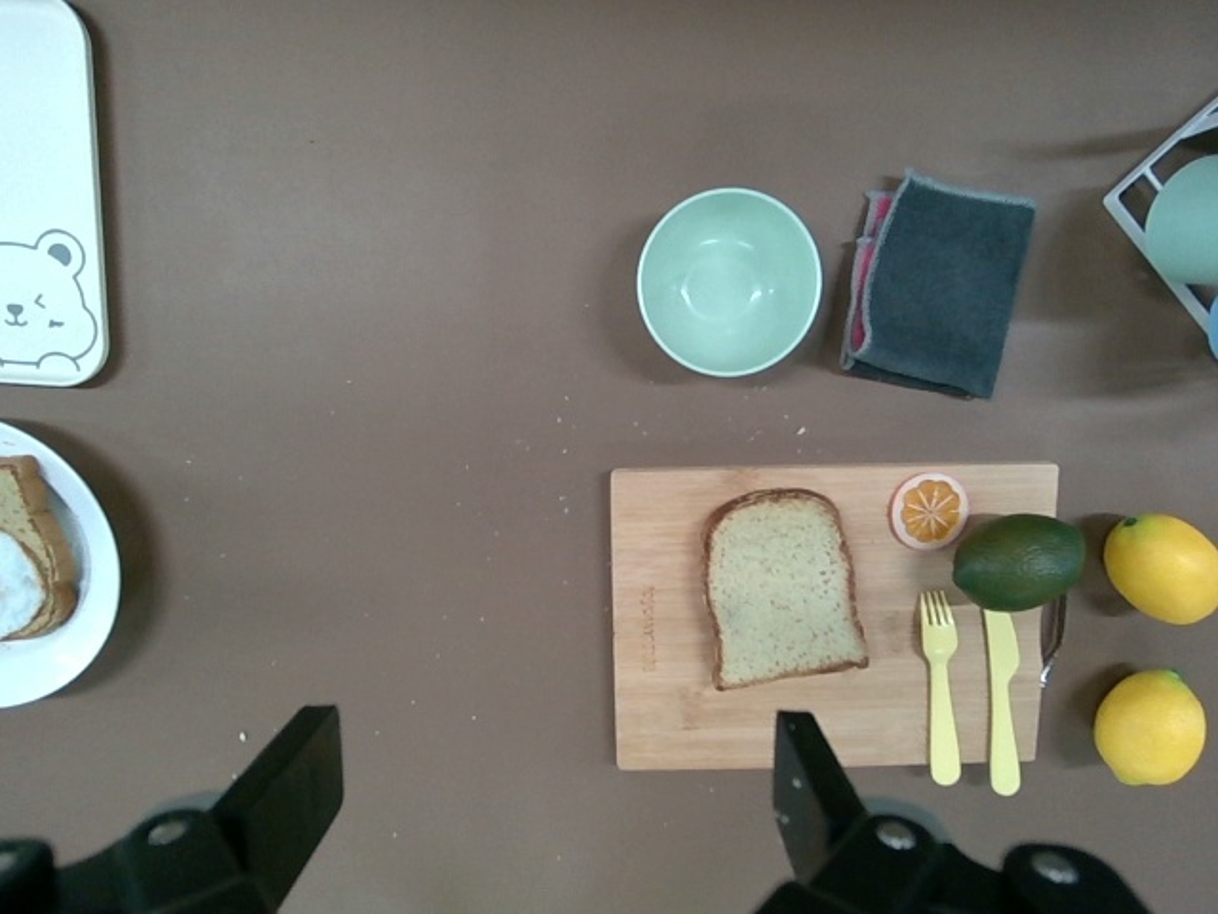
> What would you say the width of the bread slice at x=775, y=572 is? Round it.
It measures about 11 cm.
